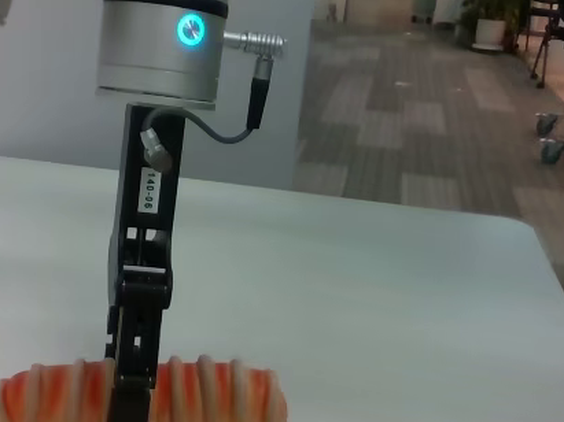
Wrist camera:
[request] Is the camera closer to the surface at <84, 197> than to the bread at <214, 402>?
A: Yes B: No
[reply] B
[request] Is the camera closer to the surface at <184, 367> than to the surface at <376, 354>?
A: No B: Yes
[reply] B
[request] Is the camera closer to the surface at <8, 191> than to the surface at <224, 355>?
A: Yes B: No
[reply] B
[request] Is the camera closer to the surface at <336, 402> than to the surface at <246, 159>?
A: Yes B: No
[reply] A
